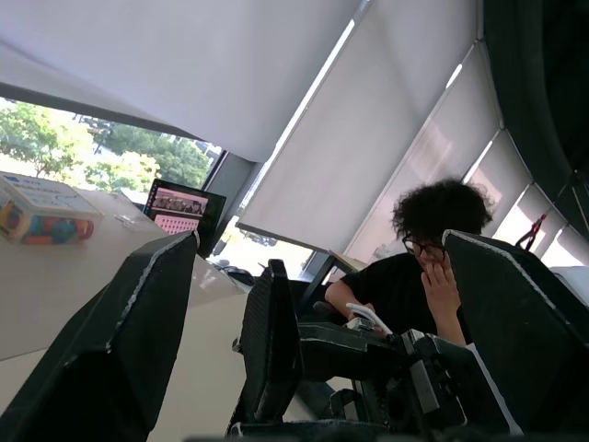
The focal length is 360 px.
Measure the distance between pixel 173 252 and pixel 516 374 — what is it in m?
0.077

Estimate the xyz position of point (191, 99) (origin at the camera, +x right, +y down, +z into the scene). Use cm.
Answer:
(-26.0, -29.7, 92.7)

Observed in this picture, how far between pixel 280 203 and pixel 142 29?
0.879m

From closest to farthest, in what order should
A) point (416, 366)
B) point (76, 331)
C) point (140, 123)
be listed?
point (76, 331) < point (416, 366) < point (140, 123)

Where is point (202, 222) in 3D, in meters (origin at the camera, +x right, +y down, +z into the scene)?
(-0.291, 0.016, 1.156)

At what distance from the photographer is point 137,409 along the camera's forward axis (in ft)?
0.216

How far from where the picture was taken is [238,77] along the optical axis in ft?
3.345

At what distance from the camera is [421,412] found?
14.6 centimetres

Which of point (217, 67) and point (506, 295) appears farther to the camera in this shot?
point (217, 67)

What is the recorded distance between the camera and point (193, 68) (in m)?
0.890

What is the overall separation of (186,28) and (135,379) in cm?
91.4

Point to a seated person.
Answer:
[433,267]

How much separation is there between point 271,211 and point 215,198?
394mm

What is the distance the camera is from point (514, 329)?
0.073 meters

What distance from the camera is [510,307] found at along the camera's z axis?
0.075 meters

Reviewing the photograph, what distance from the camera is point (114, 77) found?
741 millimetres

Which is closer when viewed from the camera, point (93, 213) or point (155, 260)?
point (155, 260)

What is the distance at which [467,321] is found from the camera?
9.5 cm
